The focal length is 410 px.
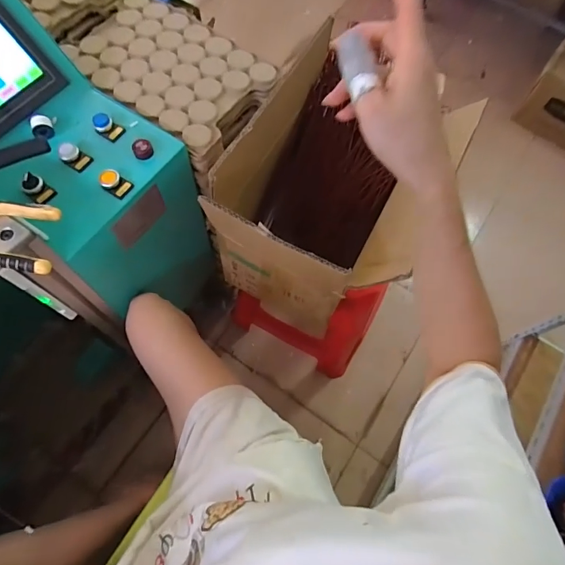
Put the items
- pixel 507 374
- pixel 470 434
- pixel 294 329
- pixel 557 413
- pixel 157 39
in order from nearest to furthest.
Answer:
1. pixel 470 434
2. pixel 557 413
3. pixel 157 39
4. pixel 507 374
5. pixel 294 329

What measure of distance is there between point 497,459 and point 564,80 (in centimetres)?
165.1

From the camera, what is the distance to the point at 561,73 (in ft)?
4.675

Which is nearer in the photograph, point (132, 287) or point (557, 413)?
point (557, 413)

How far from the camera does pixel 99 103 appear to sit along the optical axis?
647 mm

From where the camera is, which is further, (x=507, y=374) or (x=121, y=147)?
(x=507, y=374)

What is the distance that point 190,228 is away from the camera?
77.2 centimetres

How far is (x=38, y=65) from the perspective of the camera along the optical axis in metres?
0.615

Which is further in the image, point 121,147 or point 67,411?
point 67,411

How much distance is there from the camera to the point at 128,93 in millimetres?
691

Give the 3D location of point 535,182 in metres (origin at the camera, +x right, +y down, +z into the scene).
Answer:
(1.025, -0.404, 1.650)

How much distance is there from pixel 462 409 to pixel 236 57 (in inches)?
27.51

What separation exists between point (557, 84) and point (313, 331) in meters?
1.272

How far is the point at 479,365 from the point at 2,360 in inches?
45.27

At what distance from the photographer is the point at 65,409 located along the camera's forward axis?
1137 mm

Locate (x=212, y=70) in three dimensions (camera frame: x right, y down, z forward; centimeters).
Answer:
(-12.6, -38.0, 72.7)

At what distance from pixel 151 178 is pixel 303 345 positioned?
67.2cm

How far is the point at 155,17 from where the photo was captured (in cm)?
76.6

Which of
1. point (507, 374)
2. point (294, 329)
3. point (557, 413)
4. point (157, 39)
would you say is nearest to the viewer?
point (557, 413)

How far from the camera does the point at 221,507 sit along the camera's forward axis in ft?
1.494

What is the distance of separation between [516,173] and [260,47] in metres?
1.247

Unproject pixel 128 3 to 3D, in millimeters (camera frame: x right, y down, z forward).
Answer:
(-298, -540, 785)

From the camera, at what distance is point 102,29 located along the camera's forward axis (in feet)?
2.495
